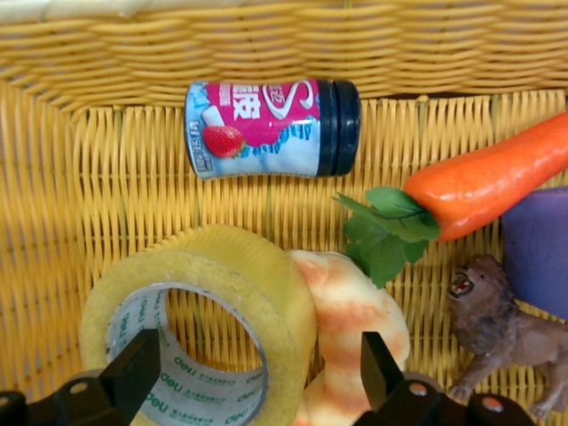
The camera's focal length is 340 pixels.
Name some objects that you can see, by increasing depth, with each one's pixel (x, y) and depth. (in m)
yellow tape roll: [254, 279], 0.149 m
gum bottle: [307, 128], 0.154 m
orange toy carrot: [464, 193], 0.168 m
purple object: [535, 230], 0.178 m
brown lion figurine: [486, 319], 0.184 m
yellow wicker basket: [95, 171], 0.202 m

